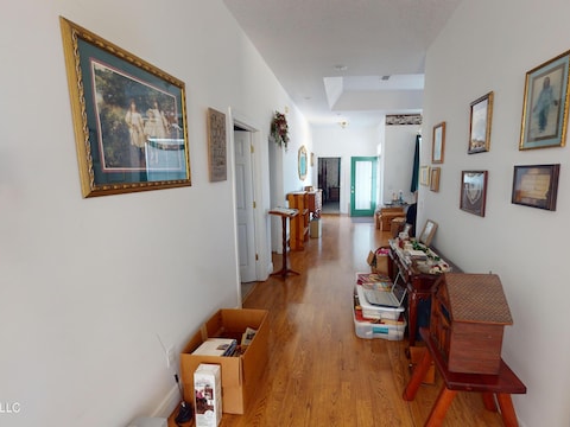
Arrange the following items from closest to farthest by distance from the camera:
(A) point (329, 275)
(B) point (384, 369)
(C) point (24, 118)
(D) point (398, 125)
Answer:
1. (C) point (24, 118)
2. (B) point (384, 369)
3. (A) point (329, 275)
4. (D) point (398, 125)

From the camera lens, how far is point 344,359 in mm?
2268

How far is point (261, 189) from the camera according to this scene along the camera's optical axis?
3858mm

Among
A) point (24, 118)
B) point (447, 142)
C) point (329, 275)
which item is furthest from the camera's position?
point (329, 275)

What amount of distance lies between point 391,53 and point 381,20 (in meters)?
0.85

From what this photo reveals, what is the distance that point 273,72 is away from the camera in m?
4.12

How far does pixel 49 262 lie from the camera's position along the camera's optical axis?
113 centimetres

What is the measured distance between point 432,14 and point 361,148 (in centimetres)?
682

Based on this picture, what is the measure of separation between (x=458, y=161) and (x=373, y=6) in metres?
1.49

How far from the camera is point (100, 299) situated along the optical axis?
134cm

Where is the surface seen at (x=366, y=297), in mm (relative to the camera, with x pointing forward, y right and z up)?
(2621, 787, -792)

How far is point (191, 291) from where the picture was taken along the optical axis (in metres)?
2.08

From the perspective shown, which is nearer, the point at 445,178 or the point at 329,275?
the point at 445,178

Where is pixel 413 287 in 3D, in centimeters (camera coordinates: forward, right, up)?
(209, 100, -57)

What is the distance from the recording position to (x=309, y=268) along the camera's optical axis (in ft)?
14.6

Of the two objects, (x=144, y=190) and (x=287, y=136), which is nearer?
(x=144, y=190)

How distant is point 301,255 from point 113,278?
3.91 m

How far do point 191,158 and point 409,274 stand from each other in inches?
72.4

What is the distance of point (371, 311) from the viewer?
252 cm

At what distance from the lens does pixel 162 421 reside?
1520 mm

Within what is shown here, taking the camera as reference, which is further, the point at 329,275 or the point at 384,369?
the point at 329,275

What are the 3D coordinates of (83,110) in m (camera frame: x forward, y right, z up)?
(1.24, -0.80, 0.41)

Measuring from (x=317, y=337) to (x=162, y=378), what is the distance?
134 cm
